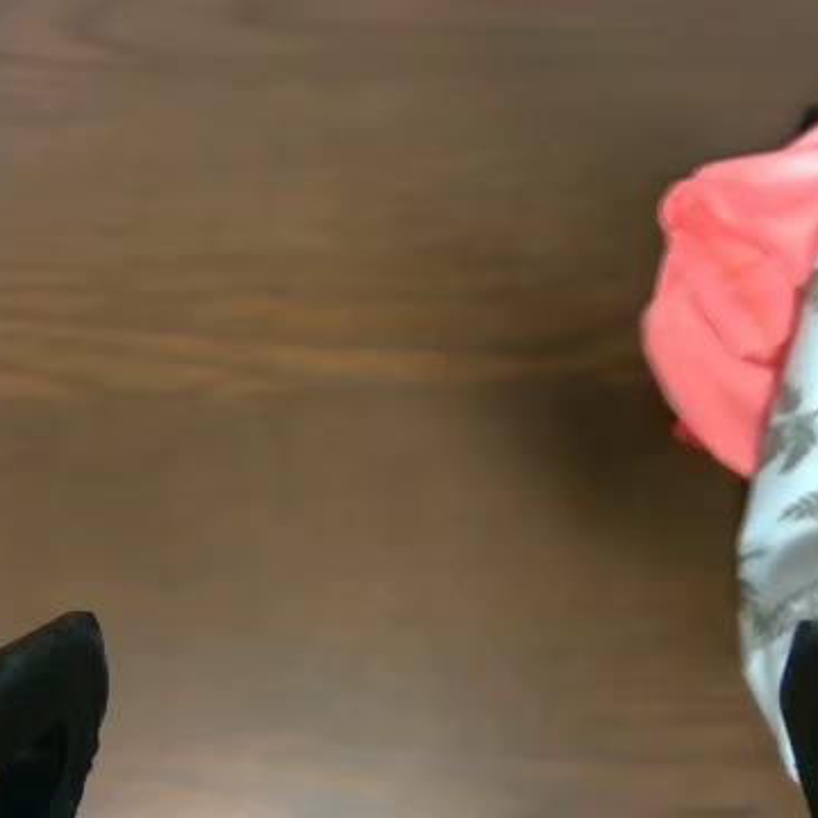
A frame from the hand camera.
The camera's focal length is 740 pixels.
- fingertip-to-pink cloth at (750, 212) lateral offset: 13cm to the right
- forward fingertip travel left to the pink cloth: 25cm
